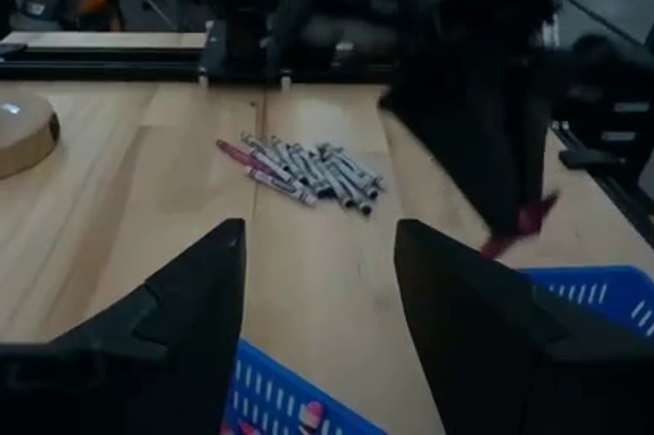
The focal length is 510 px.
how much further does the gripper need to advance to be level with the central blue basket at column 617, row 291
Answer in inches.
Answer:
7.1
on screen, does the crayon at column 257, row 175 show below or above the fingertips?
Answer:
above
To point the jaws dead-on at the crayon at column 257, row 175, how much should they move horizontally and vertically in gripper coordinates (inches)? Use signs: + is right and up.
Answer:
(-1.4, -5.1)
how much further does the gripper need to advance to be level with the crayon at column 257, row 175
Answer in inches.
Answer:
14.3
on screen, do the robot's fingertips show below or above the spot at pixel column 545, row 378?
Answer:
above
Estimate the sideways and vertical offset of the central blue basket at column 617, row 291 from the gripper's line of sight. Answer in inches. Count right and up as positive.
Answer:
(8.0, -5.4)
